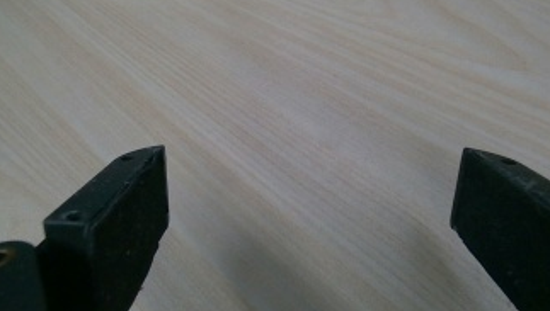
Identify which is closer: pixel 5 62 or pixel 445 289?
pixel 445 289

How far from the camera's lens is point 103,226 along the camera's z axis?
63 mm

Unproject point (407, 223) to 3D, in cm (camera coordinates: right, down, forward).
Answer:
(4.2, 2.1, 11.8)

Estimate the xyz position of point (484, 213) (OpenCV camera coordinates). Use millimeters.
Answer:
(44, 12, 79)

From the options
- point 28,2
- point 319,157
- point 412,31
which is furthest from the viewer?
point 28,2

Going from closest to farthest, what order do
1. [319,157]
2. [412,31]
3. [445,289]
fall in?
[445,289]
[319,157]
[412,31]

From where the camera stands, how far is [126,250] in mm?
72

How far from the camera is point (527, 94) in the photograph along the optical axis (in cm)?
13.5

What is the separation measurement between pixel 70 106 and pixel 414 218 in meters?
0.143

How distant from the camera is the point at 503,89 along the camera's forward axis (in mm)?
137

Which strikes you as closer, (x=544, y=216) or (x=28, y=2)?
(x=544, y=216)

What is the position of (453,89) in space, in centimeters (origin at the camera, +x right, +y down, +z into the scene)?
(6.8, -2.5, 14.0)

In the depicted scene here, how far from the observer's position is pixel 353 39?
157 mm

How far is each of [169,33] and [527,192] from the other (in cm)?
15.5

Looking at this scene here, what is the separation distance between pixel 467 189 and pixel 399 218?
0.039 m

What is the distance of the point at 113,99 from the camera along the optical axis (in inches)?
6.12

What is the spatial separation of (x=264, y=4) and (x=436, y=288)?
0.138 metres

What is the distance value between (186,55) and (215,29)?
0.019 metres

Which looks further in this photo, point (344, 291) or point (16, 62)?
point (16, 62)

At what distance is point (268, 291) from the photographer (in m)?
0.113

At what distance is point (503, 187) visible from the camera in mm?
72

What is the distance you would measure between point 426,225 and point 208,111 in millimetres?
89

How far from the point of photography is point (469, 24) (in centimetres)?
15.4
